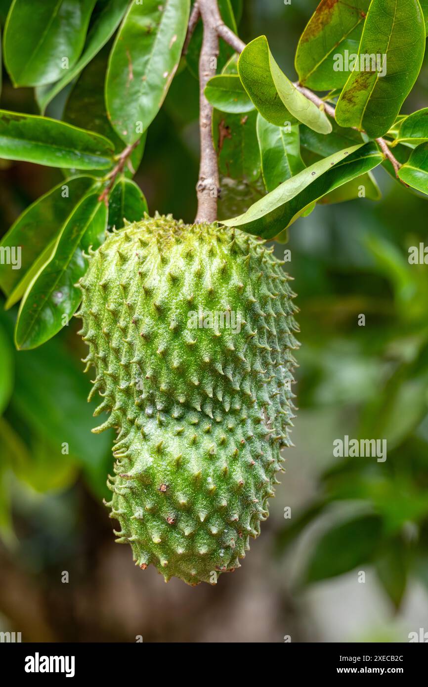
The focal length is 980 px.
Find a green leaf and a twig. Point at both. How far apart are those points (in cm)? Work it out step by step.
Green leaf: at (306, 190), depth ≈ 49.9 cm
Twig: at (332, 115), depth ≈ 53.0 cm
Offset across the image ≈ 4.8 cm
Depth offset = 53.0 - 49.9 = 3.1 cm
Distance = √(offset across the image² + depth offset²) = √(4.8² + 3.1²) = 5.7 cm
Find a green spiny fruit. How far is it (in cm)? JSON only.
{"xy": [191, 386], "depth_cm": 52.6}
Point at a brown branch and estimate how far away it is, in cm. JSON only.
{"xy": [117, 171], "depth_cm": 62.5}
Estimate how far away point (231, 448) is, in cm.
52.5
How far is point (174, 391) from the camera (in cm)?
52.6
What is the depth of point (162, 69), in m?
0.609
